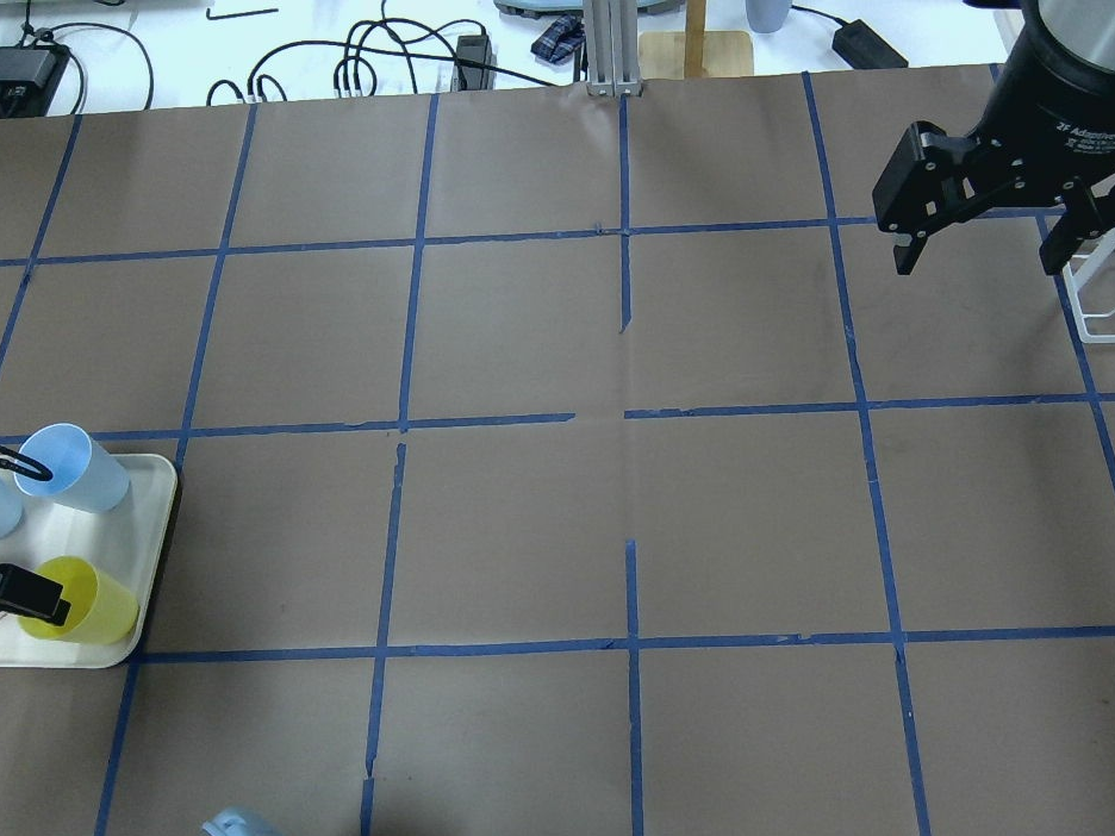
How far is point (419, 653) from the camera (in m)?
0.79
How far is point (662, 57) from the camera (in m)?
1.18
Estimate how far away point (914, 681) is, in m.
0.76
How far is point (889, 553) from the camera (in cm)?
80.7
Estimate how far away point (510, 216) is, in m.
1.00
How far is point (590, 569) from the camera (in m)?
0.82
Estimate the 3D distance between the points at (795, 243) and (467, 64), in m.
0.57
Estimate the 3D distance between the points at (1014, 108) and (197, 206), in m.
0.96
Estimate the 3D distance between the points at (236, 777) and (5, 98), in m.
1.08
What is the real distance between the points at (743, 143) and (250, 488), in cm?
70.2
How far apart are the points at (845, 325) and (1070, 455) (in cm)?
25.9
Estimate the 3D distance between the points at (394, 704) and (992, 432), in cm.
64.8
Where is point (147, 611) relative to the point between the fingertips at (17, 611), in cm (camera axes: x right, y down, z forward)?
7.2, 1.7, 7.9
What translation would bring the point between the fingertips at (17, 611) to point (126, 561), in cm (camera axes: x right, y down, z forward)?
3.9, -2.8, 10.1
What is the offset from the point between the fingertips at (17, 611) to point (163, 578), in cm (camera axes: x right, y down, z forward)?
8.1, -1.3, 9.3
